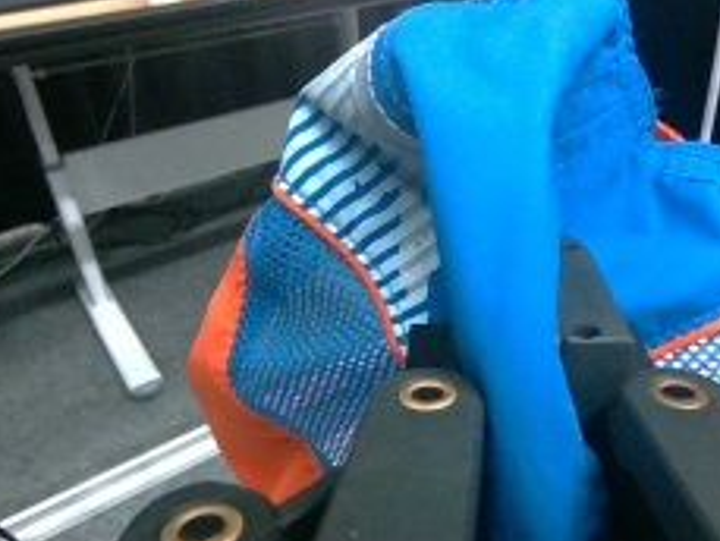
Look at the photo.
Input: How far off is the surface at (196, 67) from whoever took this picture? (in metres) A rough figure will do.
Output: 1.9 m
Input: Tell me: the surface at (29, 309) or the blue fabric at (523, 202), which is nearer the camera?
Output: The blue fabric at (523, 202)
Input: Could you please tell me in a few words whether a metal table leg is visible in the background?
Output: Yes, on the left
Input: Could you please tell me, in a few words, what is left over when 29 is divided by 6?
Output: A remainder of 5
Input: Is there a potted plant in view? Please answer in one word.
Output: No
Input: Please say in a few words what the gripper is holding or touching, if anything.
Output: A mostly blue fabric item
